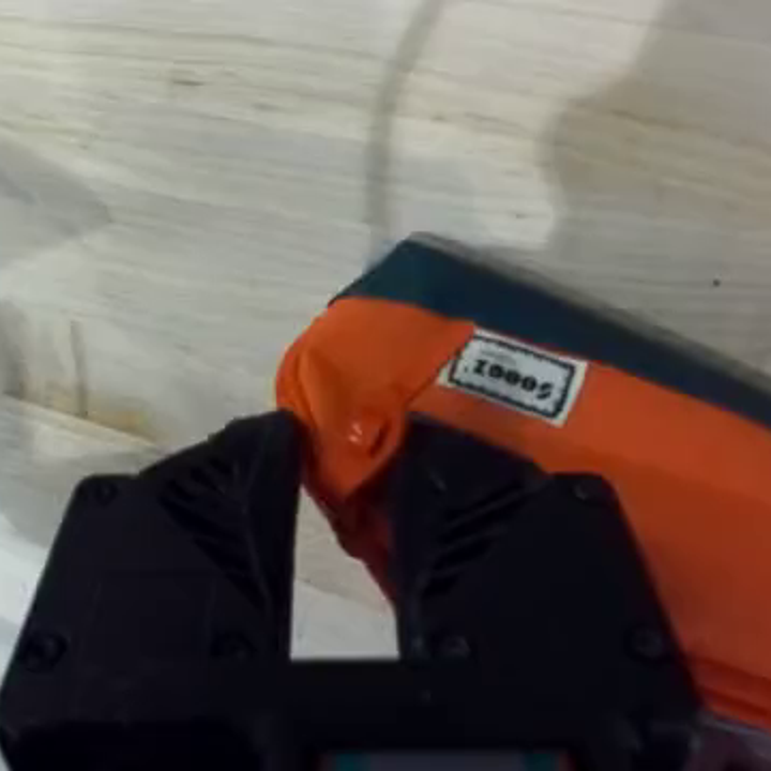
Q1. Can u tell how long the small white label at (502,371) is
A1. approx. 35 millimeters

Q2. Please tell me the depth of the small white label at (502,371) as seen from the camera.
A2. approx. 221 millimeters

